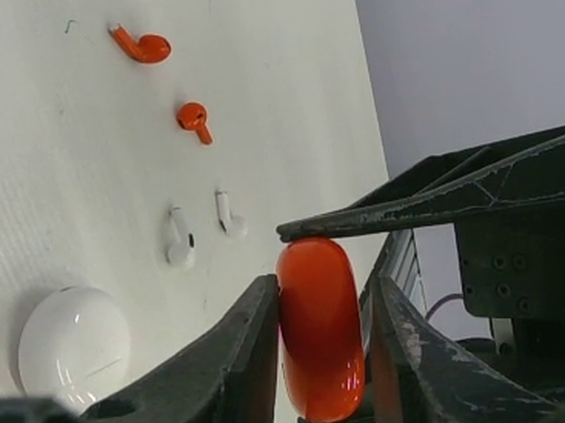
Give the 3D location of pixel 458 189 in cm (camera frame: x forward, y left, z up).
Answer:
(16.1, -4.8, 0.6)

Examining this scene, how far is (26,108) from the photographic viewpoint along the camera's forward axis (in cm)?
23.9

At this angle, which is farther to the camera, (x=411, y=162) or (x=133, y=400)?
(x=411, y=162)

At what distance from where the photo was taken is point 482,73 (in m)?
0.752

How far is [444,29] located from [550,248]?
62.3 centimetres

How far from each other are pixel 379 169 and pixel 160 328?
19.42 inches

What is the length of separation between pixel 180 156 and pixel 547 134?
0.209m

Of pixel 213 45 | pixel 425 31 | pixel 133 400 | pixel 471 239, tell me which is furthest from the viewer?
pixel 425 31

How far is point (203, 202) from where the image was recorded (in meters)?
0.354

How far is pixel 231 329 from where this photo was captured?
106 mm

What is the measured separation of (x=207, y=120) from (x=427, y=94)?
0.495m

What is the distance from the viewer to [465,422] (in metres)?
0.063

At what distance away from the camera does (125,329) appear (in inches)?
9.95

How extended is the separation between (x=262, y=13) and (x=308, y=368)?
0.363m

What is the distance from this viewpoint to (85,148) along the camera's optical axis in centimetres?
26.7

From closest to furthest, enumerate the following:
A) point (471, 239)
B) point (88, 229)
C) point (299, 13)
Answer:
point (471, 239)
point (88, 229)
point (299, 13)

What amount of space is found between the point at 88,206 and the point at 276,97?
9.10 inches

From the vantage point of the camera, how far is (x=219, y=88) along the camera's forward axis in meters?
0.384

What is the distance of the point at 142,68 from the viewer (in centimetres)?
31.1

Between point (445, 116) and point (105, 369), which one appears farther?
point (445, 116)

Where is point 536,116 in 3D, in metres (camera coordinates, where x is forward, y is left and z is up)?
(0.748, -0.328, 0.123)

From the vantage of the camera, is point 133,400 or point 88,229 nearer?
point 133,400

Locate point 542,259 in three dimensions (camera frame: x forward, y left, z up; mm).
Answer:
(188, -84, -15)
